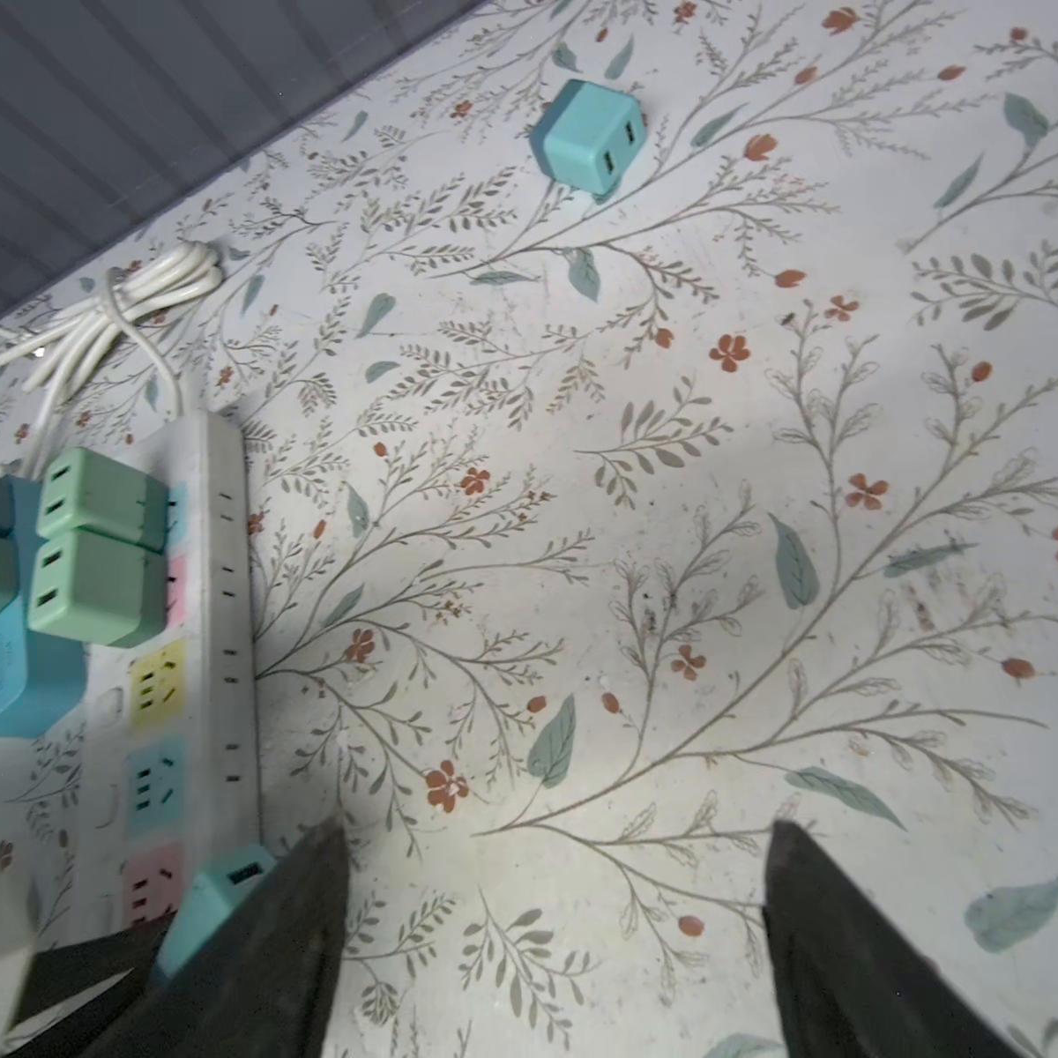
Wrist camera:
Exceeds 8.6 centimetres in width: the teal plug at 590,134? Write 1 for yes and 0 for no.
Answer:
0
How far from the camera would you say the teal plug at 590,134 is, in centimeters? Leave out the unit.
Answer:
29.4
